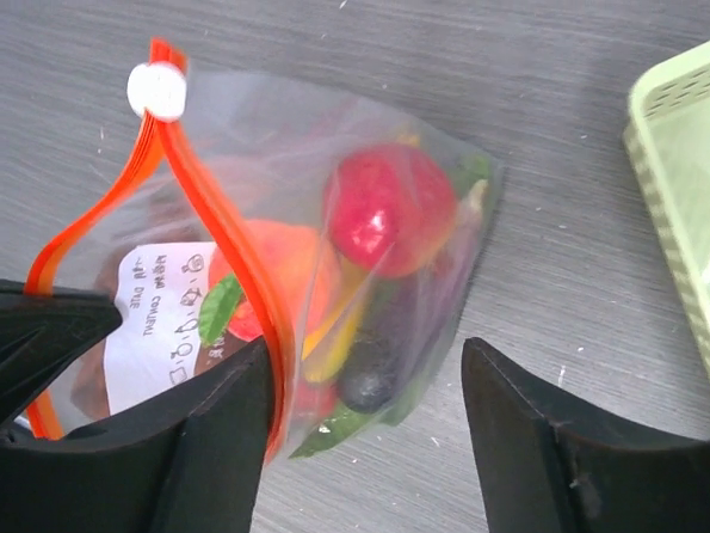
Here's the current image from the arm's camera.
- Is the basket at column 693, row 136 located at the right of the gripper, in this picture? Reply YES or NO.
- YES.
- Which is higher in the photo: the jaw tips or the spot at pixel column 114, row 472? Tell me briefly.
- In the photo, the jaw tips appear higher than the spot at pixel column 114, row 472.
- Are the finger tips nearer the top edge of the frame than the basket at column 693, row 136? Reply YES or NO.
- NO.
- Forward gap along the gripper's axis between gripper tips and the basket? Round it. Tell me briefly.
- Around 19 centimetres forward.
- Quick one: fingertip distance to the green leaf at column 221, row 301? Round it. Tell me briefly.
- Close to 12 centimetres.
